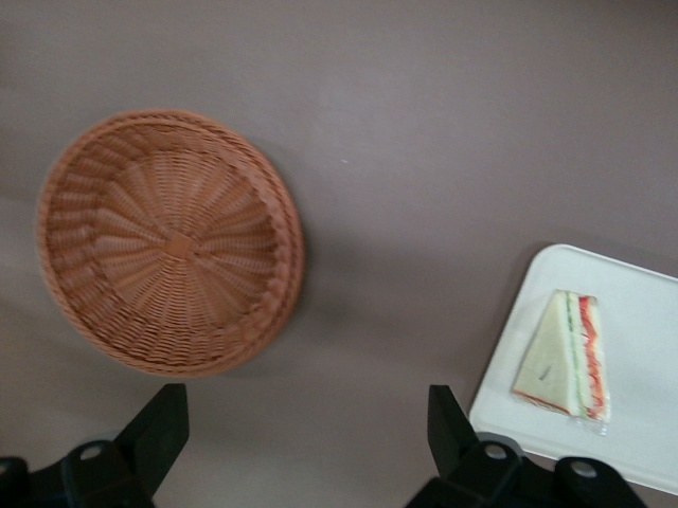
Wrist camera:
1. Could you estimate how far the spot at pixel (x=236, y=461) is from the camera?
Approximately 55.5 cm
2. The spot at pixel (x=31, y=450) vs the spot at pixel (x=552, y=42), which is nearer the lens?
The spot at pixel (x=552, y=42)
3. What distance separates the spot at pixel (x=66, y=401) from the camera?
Approximately 54.6 cm
